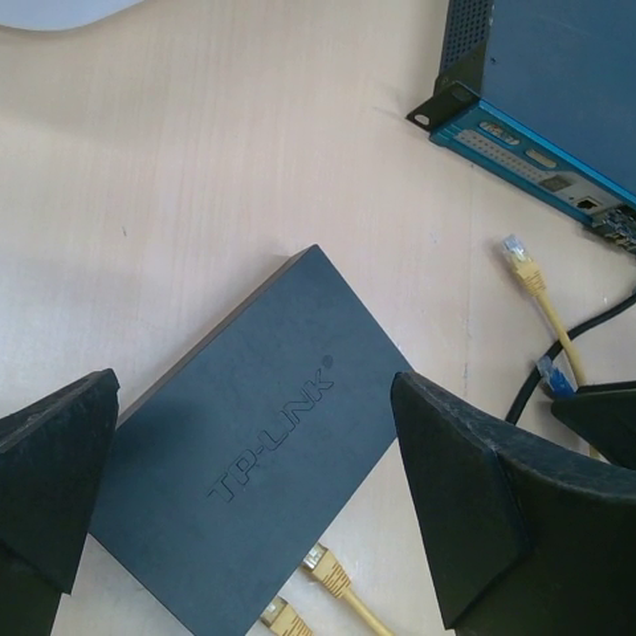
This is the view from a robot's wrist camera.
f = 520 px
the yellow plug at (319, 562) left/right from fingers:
right by 3cm
